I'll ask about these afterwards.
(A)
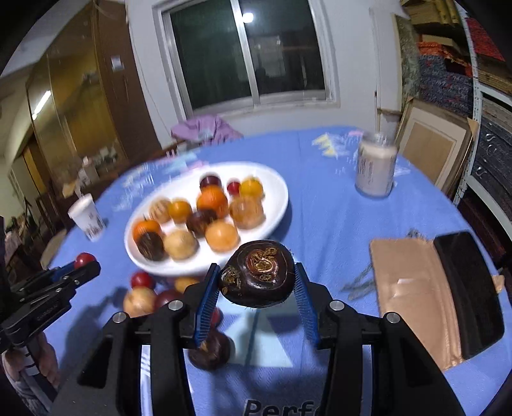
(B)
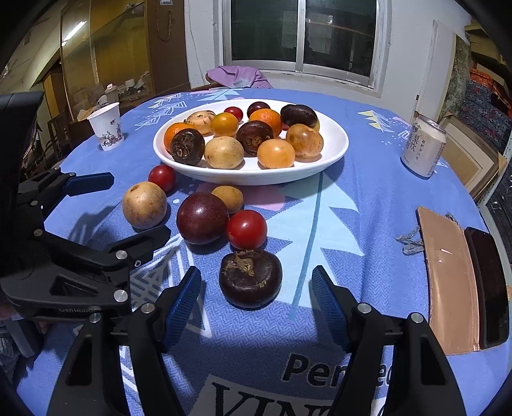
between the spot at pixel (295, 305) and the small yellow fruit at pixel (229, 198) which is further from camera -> the small yellow fruit at pixel (229, 198)
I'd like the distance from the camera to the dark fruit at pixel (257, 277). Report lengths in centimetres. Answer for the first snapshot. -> 10.2 cm
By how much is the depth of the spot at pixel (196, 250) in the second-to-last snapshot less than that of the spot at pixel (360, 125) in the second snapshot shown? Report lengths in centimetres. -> 10.3 cm
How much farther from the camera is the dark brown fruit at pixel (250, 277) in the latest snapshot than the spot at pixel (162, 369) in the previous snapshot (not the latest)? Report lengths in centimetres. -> 7.3 cm
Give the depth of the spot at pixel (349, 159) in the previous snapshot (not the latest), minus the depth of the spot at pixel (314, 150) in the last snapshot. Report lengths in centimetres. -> 16.3 cm
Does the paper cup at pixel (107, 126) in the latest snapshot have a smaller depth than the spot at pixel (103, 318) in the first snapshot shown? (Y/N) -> N
